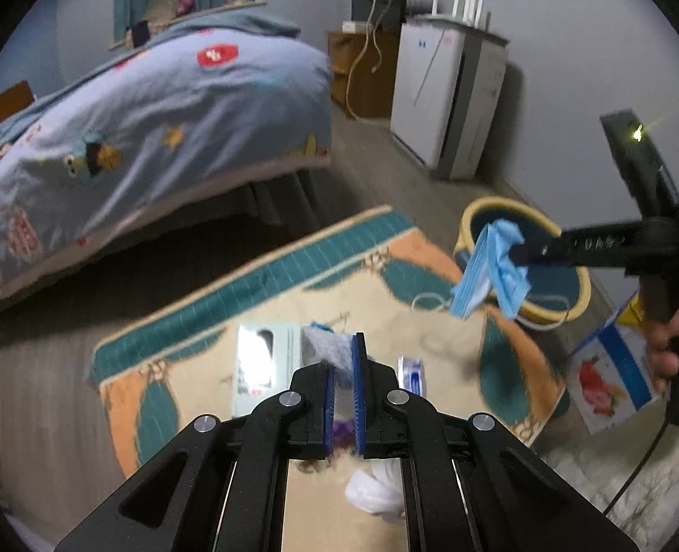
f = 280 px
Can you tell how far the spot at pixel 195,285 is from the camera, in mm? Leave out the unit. 618
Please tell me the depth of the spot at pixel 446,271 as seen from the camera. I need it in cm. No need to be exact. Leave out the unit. 36
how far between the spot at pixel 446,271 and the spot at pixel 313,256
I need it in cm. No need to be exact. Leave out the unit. 18
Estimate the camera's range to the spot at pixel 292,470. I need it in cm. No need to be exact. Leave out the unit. 21
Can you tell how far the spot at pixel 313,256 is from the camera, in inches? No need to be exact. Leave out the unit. 15
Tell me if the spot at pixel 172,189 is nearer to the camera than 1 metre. Yes.
